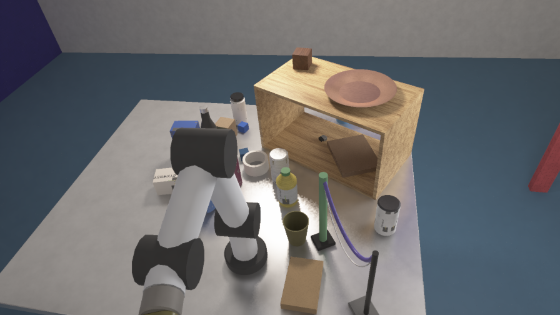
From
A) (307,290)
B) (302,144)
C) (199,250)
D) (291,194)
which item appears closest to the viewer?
(199,250)

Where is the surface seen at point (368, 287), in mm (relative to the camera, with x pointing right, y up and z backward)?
(208, -307, -909)

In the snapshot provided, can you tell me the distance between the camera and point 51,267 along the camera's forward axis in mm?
1189

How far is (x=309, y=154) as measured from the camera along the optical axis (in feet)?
4.86

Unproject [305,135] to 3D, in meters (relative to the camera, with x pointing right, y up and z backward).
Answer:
(0.105, 0.090, -1.568)

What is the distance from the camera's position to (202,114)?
1.39 meters

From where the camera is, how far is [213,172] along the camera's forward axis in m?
0.73

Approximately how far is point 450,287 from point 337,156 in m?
1.16

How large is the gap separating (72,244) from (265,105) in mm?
806

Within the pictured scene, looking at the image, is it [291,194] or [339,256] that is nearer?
[339,256]

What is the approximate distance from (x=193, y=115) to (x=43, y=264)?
832 millimetres

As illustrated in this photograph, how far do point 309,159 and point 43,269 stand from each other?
0.94m

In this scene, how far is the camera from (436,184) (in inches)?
102.48

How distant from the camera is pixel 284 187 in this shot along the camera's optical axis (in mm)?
1241

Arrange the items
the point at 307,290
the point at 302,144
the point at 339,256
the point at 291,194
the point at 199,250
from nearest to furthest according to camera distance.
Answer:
the point at 199,250 → the point at 307,290 → the point at 339,256 → the point at 291,194 → the point at 302,144

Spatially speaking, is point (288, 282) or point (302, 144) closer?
point (288, 282)

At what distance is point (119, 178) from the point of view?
4.827 ft

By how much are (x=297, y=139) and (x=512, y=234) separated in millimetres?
1565

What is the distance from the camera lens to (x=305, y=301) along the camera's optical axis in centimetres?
102.1

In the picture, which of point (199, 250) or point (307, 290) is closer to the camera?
point (199, 250)

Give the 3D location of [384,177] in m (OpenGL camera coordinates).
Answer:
(0.348, -0.065, -1.282)

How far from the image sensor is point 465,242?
2.24 meters

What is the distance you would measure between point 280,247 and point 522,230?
1.80 meters
